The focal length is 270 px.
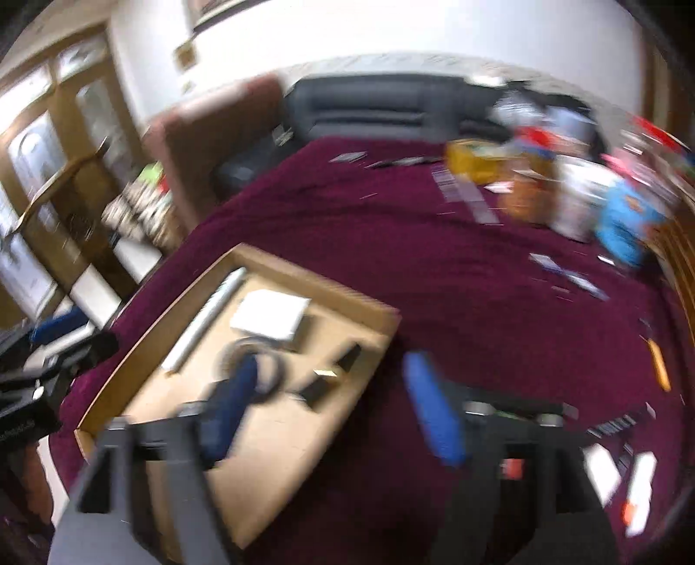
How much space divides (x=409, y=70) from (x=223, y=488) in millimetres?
1706

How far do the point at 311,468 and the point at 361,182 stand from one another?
401 mm

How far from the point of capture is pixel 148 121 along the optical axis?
2019 millimetres

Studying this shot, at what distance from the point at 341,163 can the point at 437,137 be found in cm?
89.7

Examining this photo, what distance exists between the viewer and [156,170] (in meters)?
1.64

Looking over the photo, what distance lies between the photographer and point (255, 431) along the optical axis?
188 mm

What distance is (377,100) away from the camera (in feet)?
3.61

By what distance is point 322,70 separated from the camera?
125.4 cm

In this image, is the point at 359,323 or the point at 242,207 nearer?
the point at 359,323

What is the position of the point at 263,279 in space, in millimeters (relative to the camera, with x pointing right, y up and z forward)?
(-80, 7, 301)

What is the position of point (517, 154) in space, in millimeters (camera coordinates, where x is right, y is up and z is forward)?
(247, 174, 264)

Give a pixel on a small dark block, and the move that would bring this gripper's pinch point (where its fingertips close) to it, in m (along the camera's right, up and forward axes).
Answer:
(319, 386), offset (-0.012, -0.045, 0.076)

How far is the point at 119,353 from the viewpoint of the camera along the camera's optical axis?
0.25 m

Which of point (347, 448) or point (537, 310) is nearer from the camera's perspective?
point (347, 448)

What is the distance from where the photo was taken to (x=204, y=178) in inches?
45.67

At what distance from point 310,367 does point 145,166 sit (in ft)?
10.96

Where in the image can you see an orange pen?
(659, 365)

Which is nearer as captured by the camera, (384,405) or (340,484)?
(340,484)

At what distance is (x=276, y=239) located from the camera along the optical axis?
34.7 centimetres
